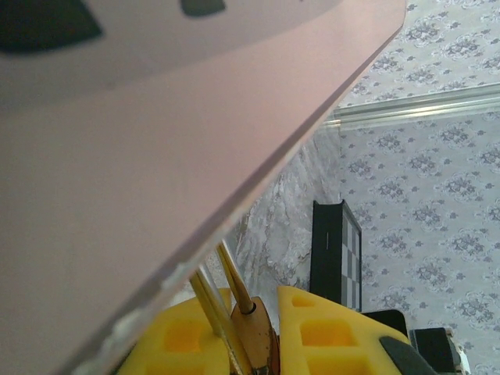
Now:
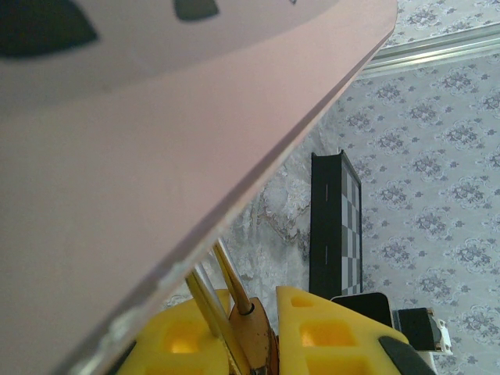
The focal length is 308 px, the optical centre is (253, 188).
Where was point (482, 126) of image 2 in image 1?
[480, 179]
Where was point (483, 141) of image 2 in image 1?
[482, 194]
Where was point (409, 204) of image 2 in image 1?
[409, 253]
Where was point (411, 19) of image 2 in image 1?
[410, 76]
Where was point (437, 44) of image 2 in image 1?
[434, 100]
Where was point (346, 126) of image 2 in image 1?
[347, 173]
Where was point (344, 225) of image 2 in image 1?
[344, 274]
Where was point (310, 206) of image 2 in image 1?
[310, 254]
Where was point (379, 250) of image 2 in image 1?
[379, 299]
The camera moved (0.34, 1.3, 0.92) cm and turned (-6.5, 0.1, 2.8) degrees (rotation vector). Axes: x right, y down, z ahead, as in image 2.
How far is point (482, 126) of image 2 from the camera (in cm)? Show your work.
Match in image 1: (480, 179)
Lens distortion: small
With the camera's turn undone = (480, 179) rotated by (6.5, -0.1, -2.8) degrees = (480, 133)
Disparity in y = 133 − 126 = 7 px, too small to triangulate
Depth by eye ≈ 58.2 cm
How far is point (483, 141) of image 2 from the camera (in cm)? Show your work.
Match in image 1: (482, 194)
Lens distortion: small
With the camera's turn undone = (482, 194) rotated by (6.5, -0.1, -2.8) degrees = (482, 148)
Disparity in y = 148 − 141 = 7 px, too small to triangulate
Depth by eye ≈ 57.6 cm
